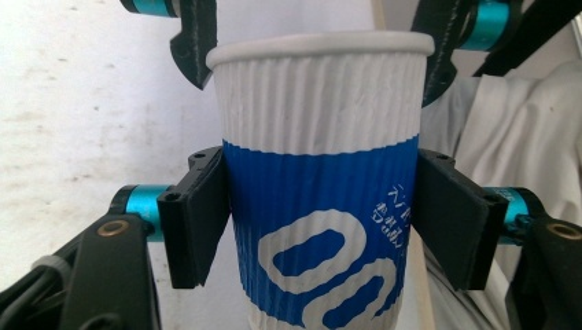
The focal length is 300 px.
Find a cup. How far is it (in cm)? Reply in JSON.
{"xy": [320, 206], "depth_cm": 7.0}
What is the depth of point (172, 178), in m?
0.188
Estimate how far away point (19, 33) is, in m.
0.205
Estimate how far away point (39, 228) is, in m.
0.174
